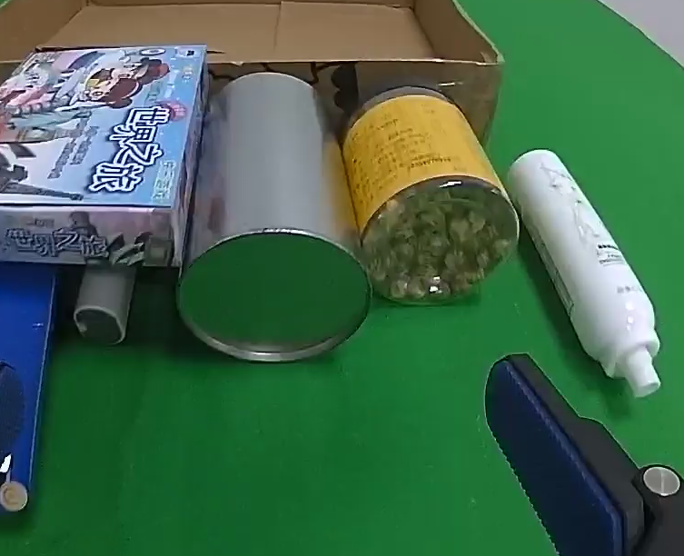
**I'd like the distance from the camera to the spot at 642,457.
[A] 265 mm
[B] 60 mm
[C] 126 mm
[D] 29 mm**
A

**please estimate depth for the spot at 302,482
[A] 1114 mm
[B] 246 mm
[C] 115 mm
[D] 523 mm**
B

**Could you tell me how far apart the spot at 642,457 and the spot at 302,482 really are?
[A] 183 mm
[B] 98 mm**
A

